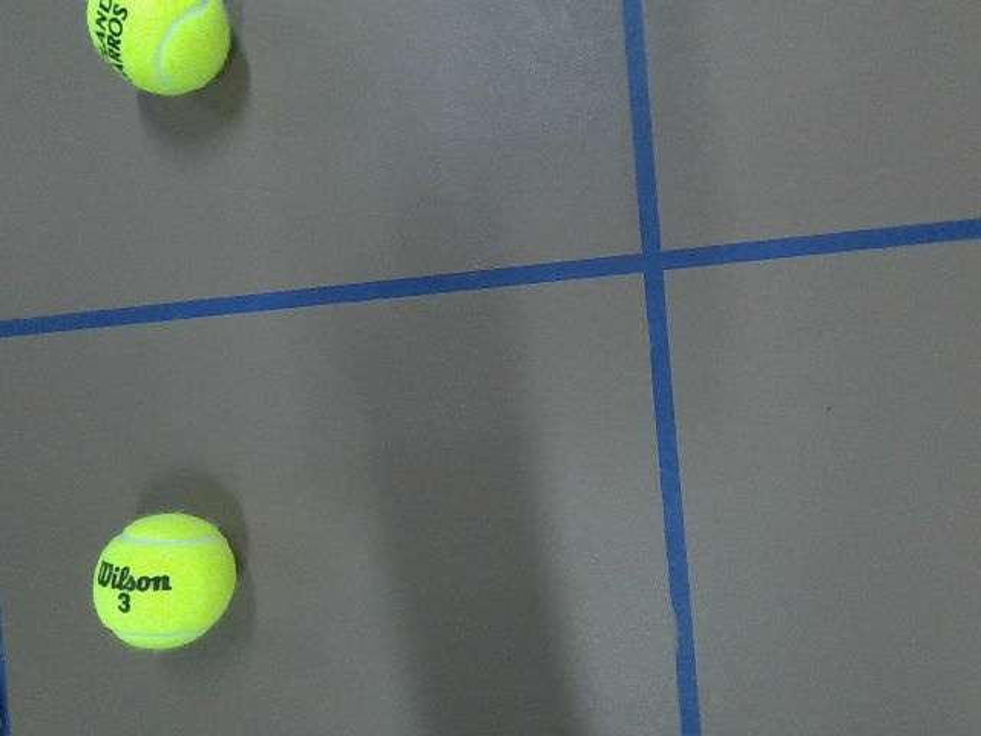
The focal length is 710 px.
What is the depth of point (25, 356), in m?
0.42
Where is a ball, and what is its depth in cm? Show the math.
Pixel: (164, 574)
Edge pixels: (164, 514), (164, 649)
Size in the image = 649 - 514 = 135 px
Real size: about 6.7 cm
Distance from the camera = focal length * real size / size in the image = 710 * 6.7 / 135 = 35.2 cm
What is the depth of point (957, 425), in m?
0.36
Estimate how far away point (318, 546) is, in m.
0.40
